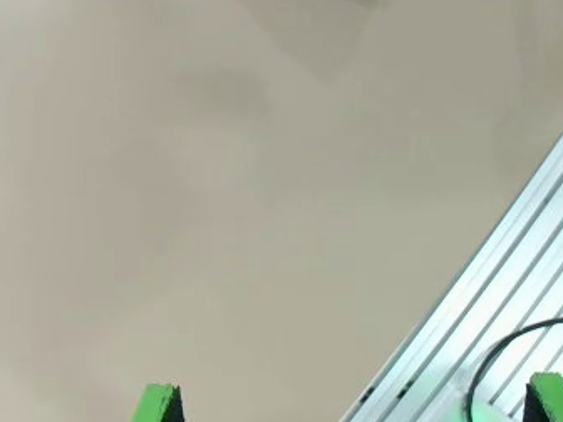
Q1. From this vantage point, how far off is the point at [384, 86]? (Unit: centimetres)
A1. 43

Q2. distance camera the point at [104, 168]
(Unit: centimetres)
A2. 44

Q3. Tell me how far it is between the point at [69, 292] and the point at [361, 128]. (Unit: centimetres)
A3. 26

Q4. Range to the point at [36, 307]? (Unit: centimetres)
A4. 46

